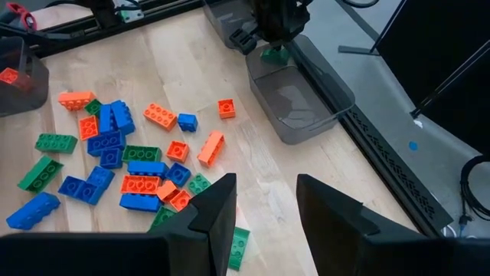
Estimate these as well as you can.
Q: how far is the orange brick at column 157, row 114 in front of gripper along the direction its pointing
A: I'd say 38.7 centimetres.
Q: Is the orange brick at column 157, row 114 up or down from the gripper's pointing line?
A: Shift down.
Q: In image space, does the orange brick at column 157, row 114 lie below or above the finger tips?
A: In the photo, the orange brick at column 157, row 114 is above the finger tips.
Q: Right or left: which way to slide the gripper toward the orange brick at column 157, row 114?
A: Left, that's it.
